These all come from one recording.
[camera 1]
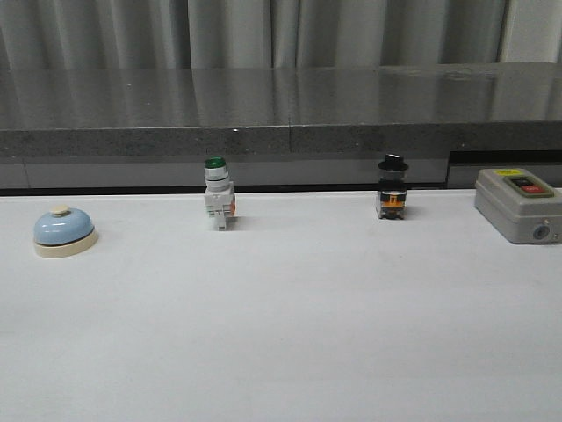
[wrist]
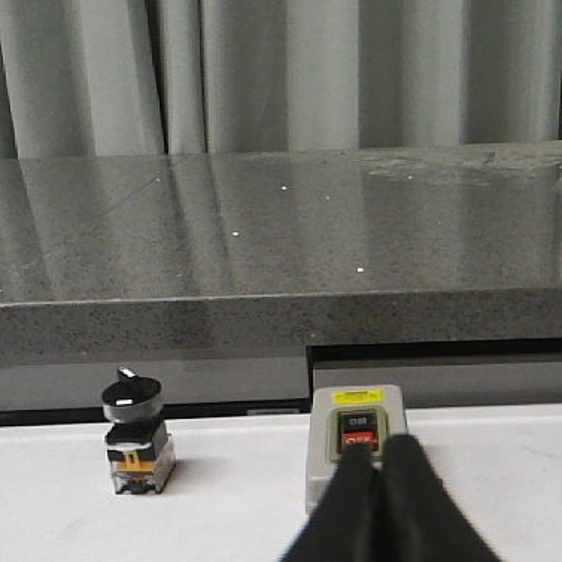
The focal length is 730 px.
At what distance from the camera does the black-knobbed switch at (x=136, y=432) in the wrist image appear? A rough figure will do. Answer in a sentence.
The camera is separated from the black-knobbed switch at (x=136, y=432) in the wrist image by 0.44 m.
